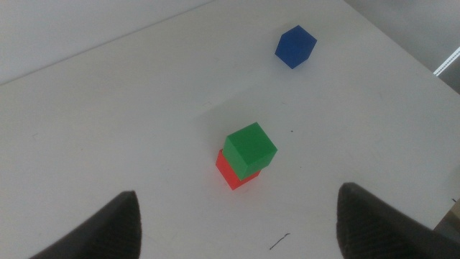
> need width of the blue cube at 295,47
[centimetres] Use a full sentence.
The blue cube at 295,47 is approximately 6.9cm in width.
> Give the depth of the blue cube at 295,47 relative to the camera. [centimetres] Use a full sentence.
The distance from the camera to the blue cube at 295,47 is 62.0cm.
